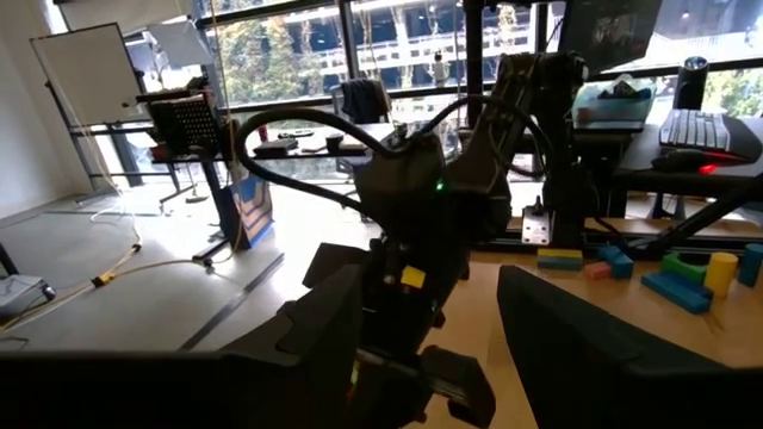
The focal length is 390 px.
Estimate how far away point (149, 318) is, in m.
2.225
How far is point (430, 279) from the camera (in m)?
0.281
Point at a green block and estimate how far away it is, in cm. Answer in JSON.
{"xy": [689, 272], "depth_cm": 59.7}
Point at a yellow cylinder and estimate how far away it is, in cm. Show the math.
Location: (721, 268)
Edges: (714, 294), (726, 253)
Span in the image = sqrt((726 - 714)^2 + (294 - 253)^2) = 43 px
True span ≈ 6.4 cm
Depth = focal length * true span / span in the image = 390 * 6.4 / 43 = 58.0 cm
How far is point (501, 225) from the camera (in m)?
0.343
